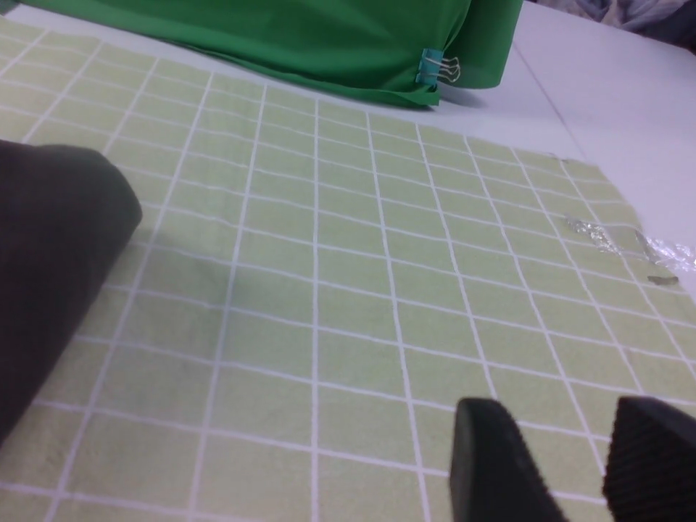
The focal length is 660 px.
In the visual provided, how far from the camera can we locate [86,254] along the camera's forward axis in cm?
27.5

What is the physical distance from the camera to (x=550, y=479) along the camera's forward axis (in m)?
0.305

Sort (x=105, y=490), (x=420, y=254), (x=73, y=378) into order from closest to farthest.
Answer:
1. (x=105, y=490)
2. (x=73, y=378)
3. (x=420, y=254)

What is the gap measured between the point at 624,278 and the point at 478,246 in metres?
0.110

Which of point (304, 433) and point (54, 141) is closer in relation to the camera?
point (304, 433)

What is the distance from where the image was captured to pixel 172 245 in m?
0.366

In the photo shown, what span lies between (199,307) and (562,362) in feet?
0.674

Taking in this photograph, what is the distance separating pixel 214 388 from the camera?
0.962ft

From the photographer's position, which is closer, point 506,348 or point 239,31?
point 506,348

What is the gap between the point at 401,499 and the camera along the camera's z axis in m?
0.274

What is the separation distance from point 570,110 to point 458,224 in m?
0.357

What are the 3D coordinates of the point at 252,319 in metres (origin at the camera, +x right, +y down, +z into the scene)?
(-0.049, 0.030, 0.336)

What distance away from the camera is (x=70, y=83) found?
1.588 feet

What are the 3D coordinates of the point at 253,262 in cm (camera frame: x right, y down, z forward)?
(-5.4, 0.1, 37.5)

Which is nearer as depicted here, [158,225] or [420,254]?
[158,225]

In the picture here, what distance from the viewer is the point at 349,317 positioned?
1.178ft

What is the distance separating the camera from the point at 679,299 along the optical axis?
0.475m

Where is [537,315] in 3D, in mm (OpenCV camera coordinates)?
(117, 34, 411)

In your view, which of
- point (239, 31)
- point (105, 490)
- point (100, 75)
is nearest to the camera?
point (105, 490)

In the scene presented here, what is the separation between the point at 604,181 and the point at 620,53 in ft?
1.775

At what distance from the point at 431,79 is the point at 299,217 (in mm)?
273

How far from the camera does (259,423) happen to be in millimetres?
284

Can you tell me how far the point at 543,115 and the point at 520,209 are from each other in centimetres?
23.6
